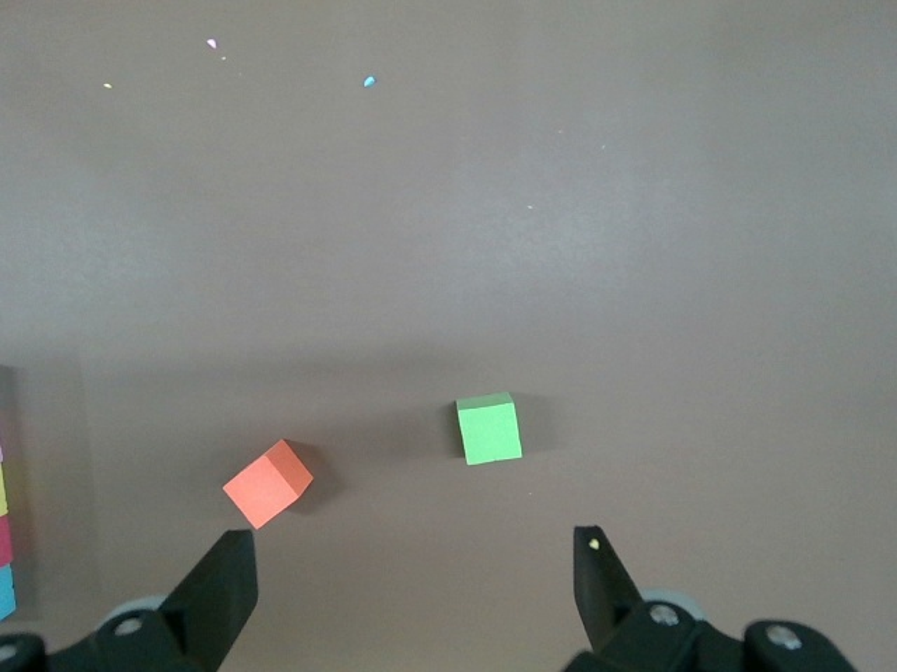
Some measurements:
need distance the orange block at (275, 479) to the green cube at (487, 419)
[cm] Tell me briefly.
Looks like 23.3 cm.
Set the gripper width for the green cube: how wide is it in cm? Tell me briefly.
Looks like 5.8 cm.
Camera-to-orange block at (275, 479) range in cm? Tell me briefly.
The depth is 57.4 cm.
